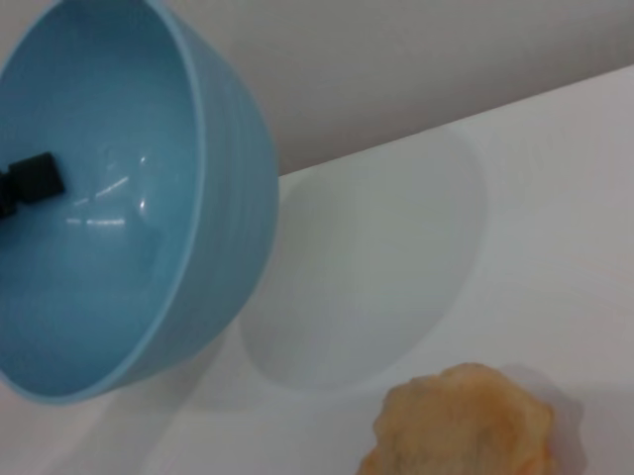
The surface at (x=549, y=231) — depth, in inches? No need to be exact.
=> Approximately 11 in
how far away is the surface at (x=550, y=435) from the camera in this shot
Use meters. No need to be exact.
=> Approximately 0.24 m
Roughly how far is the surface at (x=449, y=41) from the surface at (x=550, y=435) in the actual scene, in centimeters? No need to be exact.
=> Approximately 20 cm
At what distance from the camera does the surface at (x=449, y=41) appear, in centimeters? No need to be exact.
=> Approximately 32 cm
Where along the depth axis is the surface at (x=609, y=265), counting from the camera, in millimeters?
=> Approximately 258 mm
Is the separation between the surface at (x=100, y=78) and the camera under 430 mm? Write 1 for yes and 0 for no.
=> 1
